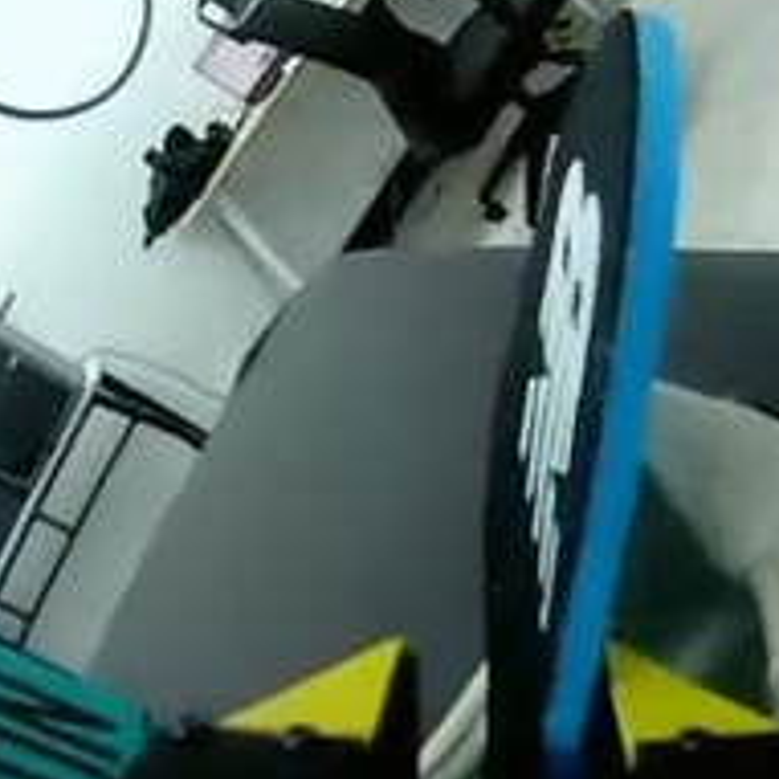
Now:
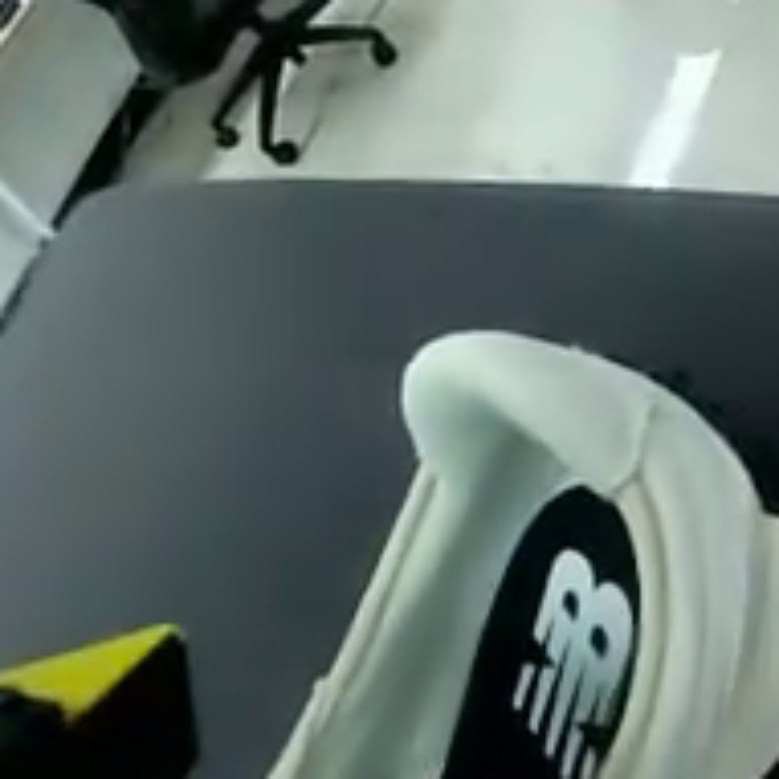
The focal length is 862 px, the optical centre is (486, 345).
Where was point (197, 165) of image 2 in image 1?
[464, 236]
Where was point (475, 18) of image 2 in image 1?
[739, 94]
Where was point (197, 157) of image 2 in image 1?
[464, 229]
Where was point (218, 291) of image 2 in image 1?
[433, 356]
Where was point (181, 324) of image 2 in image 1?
[395, 388]
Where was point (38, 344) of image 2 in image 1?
[264, 401]
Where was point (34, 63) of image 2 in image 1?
[298, 131]
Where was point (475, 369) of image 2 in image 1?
moved
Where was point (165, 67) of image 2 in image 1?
[429, 139]
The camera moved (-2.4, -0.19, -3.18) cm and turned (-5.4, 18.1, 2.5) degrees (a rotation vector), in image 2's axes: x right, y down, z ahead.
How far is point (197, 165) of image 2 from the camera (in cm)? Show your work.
Same point in image 1: (464, 236)
Lens distortion: too large to triangulate
Depth by eye ≈ 256.9 cm
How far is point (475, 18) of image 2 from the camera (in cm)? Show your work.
Same point in image 1: (739, 94)
Lens distortion: too large to triangulate
Depth by eye ≈ 191.4 cm
